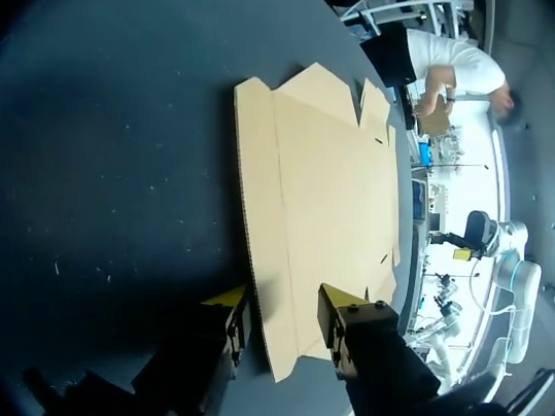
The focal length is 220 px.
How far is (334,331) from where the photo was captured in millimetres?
77

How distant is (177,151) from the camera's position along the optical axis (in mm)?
80

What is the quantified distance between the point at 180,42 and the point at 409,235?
75.2 centimetres

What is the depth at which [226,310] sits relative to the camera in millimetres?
76

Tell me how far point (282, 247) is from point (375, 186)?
210 mm

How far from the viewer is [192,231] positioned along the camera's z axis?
0.085 metres

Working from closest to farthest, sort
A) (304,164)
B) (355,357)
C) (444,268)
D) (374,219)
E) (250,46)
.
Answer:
(355,357) < (250,46) < (304,164) < (374,219) < (444,268)

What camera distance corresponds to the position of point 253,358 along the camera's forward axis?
107 mm

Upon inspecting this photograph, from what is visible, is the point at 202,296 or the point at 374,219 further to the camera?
the point at 374,219

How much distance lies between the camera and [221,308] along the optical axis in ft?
0.255

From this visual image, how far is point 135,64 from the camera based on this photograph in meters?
0.061

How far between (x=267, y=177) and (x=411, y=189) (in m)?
0.745

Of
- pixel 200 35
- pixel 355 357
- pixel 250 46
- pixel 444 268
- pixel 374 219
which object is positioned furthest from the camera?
pixel 444 268

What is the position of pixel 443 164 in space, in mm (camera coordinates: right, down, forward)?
(3469, -937, 3527)

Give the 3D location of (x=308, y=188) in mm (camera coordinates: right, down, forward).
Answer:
(22, -13, 151)

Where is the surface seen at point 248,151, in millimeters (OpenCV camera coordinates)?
(-14, -27, 103)

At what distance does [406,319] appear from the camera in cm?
106.4

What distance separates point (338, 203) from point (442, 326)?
1.666m

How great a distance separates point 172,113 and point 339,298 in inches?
4.28

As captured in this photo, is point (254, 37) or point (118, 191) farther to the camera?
point (254, 37)

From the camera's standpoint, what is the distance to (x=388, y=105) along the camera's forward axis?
33.7 cm

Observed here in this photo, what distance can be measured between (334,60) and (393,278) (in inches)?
16.53
